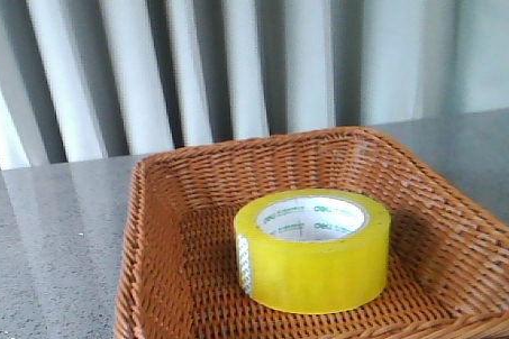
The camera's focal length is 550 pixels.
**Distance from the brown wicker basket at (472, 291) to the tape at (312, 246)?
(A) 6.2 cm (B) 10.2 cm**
(B) 10.2 cm

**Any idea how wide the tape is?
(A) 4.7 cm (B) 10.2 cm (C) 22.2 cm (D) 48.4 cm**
(B) 10.2 cm

